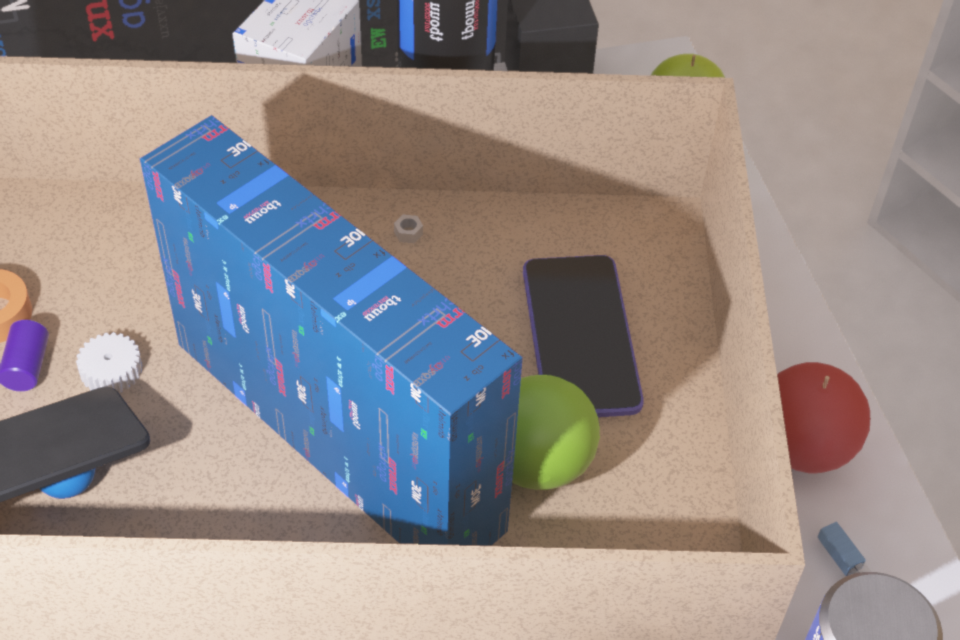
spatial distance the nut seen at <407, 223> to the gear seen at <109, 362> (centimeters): 25
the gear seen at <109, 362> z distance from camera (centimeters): 101
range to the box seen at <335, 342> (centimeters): 83
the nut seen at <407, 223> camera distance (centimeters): 111
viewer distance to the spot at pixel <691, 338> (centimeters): 105
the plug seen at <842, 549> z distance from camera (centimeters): 94
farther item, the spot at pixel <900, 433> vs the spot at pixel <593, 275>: spot at pixel <900, 433>
